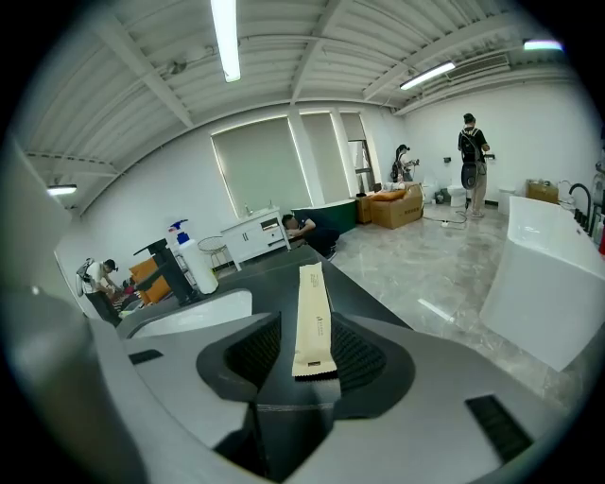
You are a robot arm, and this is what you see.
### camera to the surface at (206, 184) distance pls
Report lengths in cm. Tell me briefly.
The surface at (206, 184) sits 233.0 cm from the camera.

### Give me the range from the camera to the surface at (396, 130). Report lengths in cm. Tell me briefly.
Looking through the camera, the surface at (396, 130) is about 292.0 cm away.

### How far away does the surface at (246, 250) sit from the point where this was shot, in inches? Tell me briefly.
From the viewpoint of this photo, the surface at (246, 250) is 94.1 in away.

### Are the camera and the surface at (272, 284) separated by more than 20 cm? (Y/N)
Y

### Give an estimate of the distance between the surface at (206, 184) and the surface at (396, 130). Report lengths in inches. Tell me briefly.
The straight-line distance between the surface at (206, 184) and the surface at (396, 130) is 191.4 in.

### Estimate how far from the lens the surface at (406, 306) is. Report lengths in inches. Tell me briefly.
Measured from the camera, the surface at (406, 306) is 35.1 in away.

